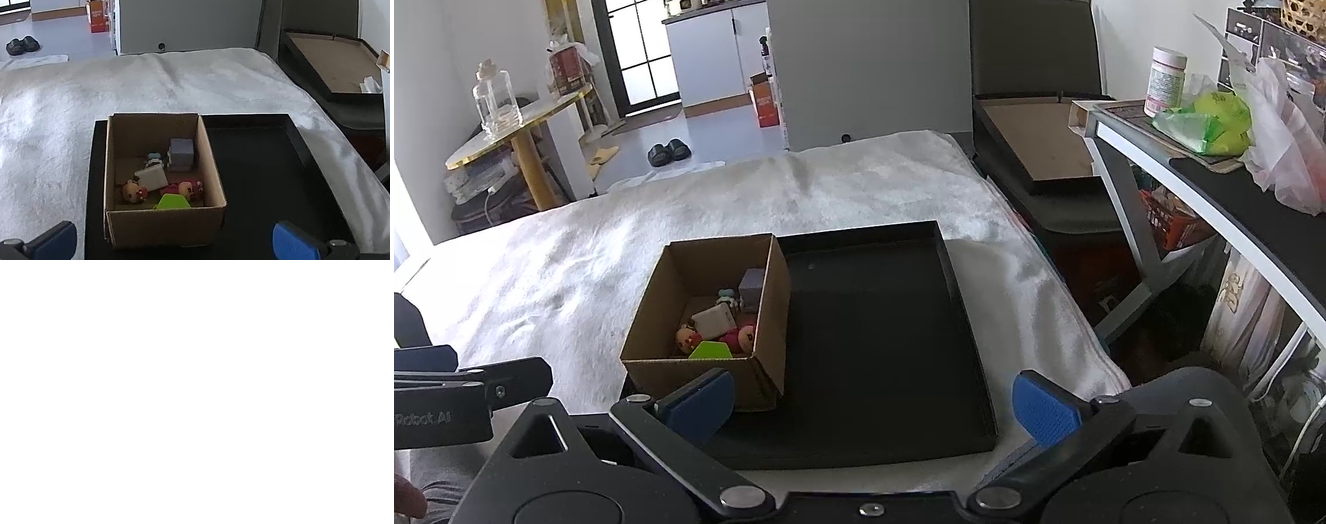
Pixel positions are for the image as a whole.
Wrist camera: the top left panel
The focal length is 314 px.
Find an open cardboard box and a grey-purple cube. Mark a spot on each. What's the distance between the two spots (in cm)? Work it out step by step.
Open cardboard box: pixel (163, 227), depth ~ 35.9 cm
Grey-purple cube: pixel (181, 153), depth ~ 47.6 cm
Offset across the image ~ 8.8 cm
Depth offset = 47.6 - 35.9 = 11.7 cm
Distance = sqrt(offset across the image**2 + depth offset**2) = sqrt(8.8**2 + 11.7**2) = 14.6 cm
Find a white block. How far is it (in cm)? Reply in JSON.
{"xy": [152, 178], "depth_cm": 45.2}
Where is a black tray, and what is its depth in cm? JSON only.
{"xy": [267, 205], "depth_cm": 47.0}
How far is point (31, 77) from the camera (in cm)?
77.4
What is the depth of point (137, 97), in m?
0.702
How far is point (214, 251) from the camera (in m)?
0.407
